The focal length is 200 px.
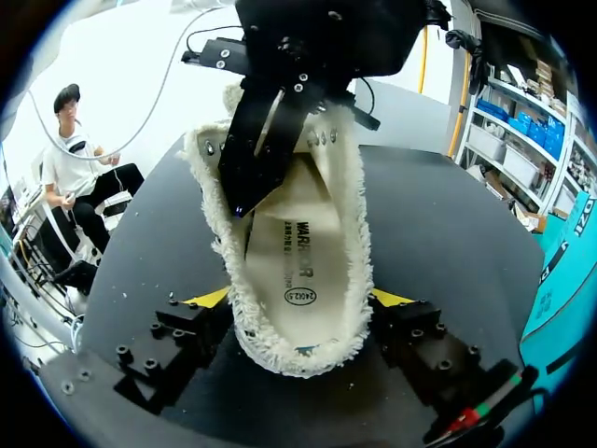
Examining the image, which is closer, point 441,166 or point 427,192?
point 427,192

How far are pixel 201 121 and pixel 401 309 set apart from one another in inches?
61.64

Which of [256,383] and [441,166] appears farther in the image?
[441,166]

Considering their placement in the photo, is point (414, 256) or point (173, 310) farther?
point (414, 256)

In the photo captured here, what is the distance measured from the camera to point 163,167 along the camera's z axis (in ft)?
0.96

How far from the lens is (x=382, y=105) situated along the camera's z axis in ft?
1.02

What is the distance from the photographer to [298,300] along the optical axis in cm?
10.1

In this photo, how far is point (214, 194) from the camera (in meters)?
0.10

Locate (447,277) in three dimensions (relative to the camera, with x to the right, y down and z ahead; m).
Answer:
(0.130, 0.049, 0.133)

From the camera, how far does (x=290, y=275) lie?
0.374 ft

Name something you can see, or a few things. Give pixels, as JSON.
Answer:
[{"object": "shoe", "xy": [298, 200]}]

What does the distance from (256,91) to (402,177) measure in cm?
25.2

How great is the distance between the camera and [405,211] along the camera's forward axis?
203 mm

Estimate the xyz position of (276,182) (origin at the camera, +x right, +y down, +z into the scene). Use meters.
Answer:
(-0.015, -0.026, 0.125)

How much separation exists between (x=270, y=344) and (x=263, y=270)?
0.05m

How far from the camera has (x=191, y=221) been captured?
180 millimetres

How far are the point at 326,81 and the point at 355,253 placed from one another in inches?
3.66

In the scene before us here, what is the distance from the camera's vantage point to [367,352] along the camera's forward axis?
0.10 metres
